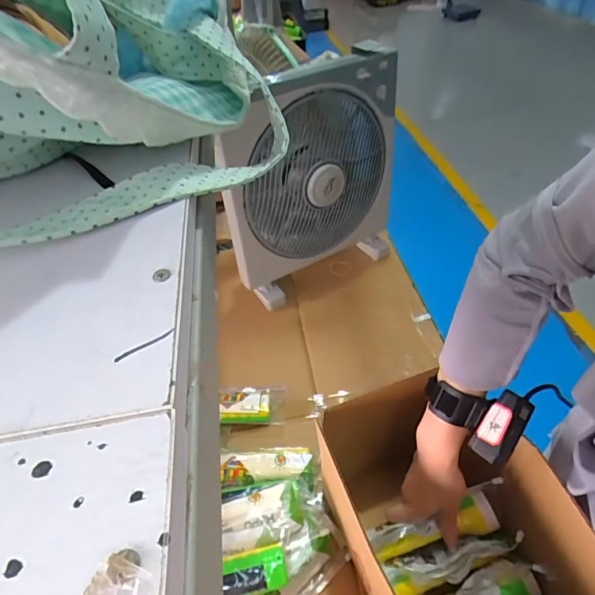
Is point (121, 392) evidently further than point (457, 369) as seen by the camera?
No

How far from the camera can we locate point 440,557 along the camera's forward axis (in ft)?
1.65

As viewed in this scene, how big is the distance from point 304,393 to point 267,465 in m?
0.16

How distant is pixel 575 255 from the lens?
0.34m

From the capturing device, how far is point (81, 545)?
0.355ft

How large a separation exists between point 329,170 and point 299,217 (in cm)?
10.9

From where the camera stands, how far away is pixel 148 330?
0.16 meters

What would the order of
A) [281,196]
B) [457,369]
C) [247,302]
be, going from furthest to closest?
1. [247,302]
2. [281,196]
3. [457,369]

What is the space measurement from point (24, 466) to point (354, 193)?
0.85m

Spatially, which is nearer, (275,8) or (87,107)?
(87,107)

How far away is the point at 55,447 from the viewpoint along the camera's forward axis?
129mm

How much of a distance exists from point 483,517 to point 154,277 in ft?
1.69

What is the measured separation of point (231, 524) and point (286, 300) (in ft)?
1.57

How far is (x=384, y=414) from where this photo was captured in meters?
0.54

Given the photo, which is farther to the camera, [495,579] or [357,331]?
[357,331]

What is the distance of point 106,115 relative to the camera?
0.664 ft

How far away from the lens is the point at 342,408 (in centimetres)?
51.0

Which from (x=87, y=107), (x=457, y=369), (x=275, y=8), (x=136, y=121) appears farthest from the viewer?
(x=275, y=8)

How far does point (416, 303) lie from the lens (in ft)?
2.95

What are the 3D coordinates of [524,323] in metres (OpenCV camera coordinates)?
(0.212, 0.024, 0.409)

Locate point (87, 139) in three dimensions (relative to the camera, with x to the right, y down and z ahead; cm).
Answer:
(-10.3, -7.8, 21.4)

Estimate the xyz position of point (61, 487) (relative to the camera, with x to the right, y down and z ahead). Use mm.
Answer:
(-65, 52, 120)

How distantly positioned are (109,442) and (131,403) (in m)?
0.01
